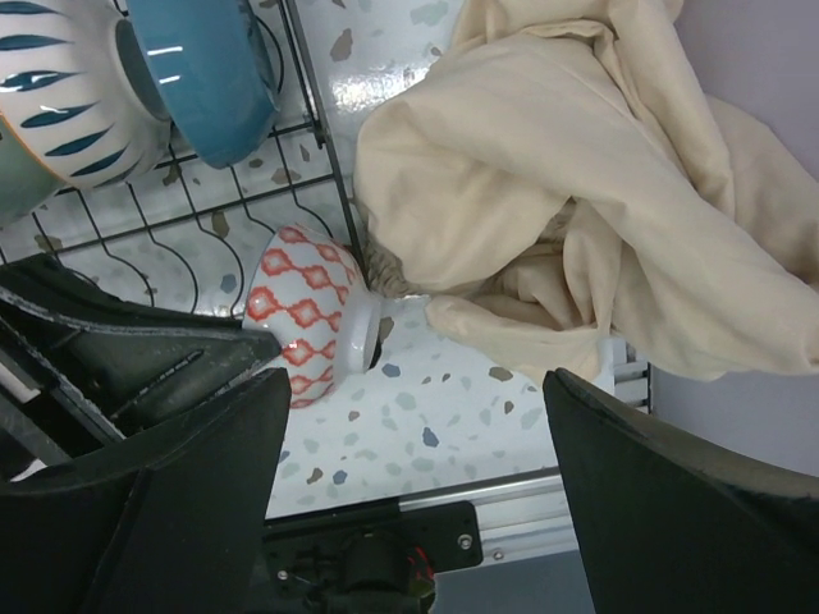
| the blue-white patterned bowl at (81, 101) sideways distance from gripper (cm; use signs: + is right) | -17 |
| the reddish patterned bowl at (309, 297) offset from the jaw tips along pointing direction (cm) | 9 |
| the dish rack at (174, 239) distance from fingertips (cm) | 30 |
| the cream cloth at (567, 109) left/right of gripper | right |
